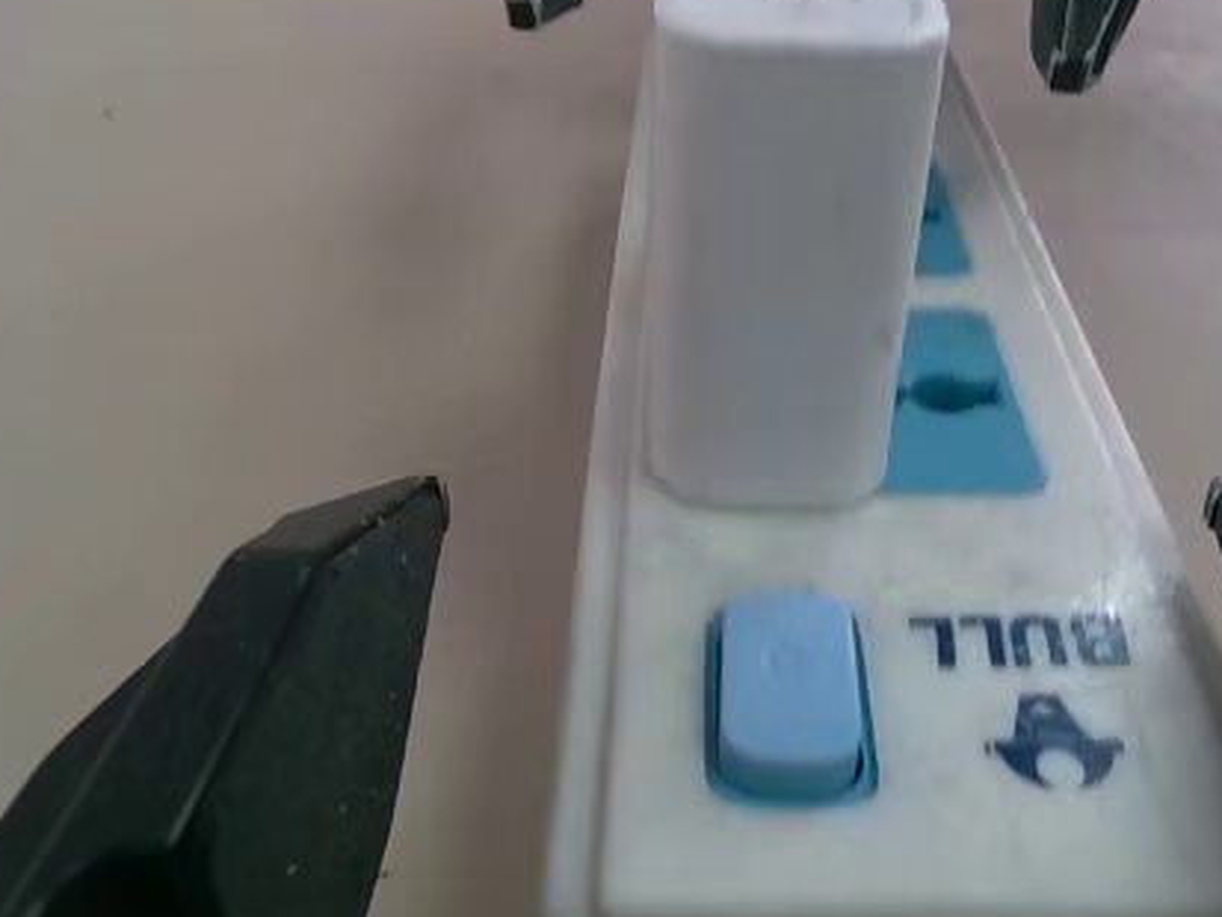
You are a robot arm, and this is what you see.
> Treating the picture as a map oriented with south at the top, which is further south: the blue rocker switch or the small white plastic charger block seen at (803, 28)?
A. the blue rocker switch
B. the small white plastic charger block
B. the small white plastic charger block
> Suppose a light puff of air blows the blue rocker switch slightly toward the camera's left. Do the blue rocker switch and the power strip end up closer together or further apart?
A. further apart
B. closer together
A. further apart
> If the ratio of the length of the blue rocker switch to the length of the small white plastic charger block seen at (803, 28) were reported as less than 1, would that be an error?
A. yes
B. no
B. no
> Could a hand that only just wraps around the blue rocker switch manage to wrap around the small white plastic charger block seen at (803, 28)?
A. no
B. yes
A. no
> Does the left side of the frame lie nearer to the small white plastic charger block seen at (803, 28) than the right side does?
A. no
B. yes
A. no
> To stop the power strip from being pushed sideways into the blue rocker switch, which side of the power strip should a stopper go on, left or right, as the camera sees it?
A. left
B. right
A. left
